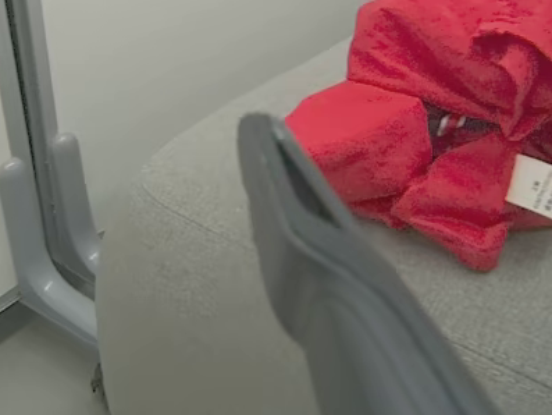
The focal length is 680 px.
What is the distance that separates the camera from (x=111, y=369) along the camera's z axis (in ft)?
1.829

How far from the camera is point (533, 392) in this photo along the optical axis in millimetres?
358

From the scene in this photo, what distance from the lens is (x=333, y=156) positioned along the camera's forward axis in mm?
396

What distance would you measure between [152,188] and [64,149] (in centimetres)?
31.9

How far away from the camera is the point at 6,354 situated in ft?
2.682

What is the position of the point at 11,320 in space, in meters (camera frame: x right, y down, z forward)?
(-0.335, 0.149, 0.861)

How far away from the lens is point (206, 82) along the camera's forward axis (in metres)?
0.975

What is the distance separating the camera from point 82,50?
29.94 inches

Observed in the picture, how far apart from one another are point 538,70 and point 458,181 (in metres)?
0.072

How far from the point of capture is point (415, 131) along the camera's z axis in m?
0.404

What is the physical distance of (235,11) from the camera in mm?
977

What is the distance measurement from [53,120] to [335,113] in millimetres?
456

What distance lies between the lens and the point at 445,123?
0.413m

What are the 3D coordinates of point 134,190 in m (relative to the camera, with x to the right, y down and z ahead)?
(-0.107, -0.012, 0.520)

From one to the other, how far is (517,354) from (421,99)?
14.0 centimetres

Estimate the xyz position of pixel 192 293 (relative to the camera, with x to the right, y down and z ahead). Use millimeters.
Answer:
(-54, 56, 462)
